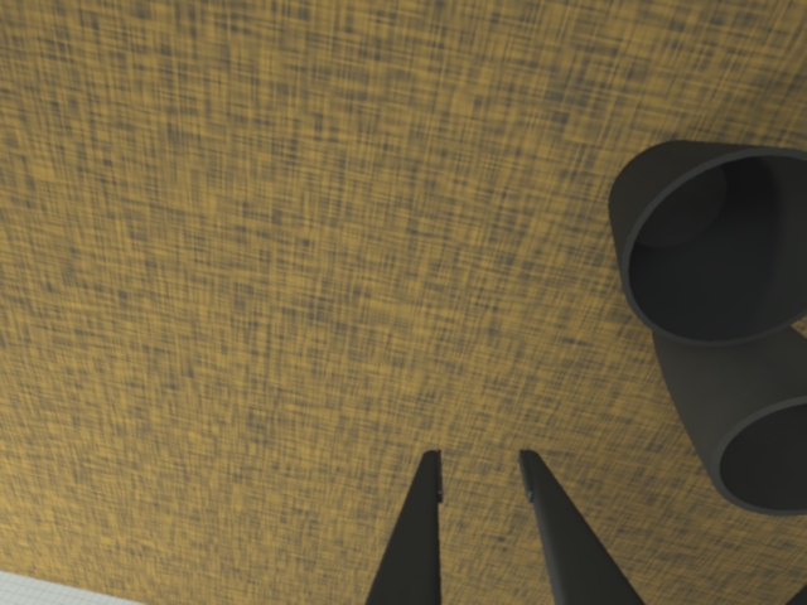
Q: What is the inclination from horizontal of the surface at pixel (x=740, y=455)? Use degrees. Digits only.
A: 88
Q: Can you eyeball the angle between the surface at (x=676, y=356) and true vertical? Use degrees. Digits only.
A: 4
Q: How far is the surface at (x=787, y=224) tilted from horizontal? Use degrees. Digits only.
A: 80
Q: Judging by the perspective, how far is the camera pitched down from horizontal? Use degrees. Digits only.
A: 60
